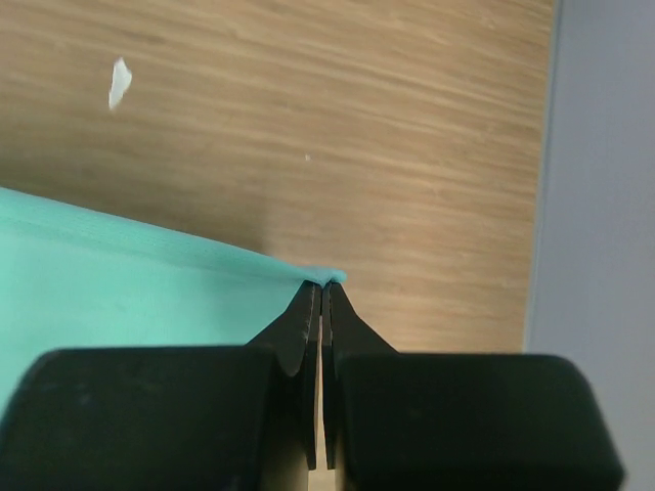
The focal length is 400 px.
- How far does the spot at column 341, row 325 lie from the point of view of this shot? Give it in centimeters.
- Roughly 10.0 cm.
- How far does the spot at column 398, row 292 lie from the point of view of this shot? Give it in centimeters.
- Roughly 27.5 cm.
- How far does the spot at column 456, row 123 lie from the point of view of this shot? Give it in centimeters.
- Roughly 29.0 cm.
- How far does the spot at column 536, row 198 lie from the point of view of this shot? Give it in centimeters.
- Roughly 31.2 cm.
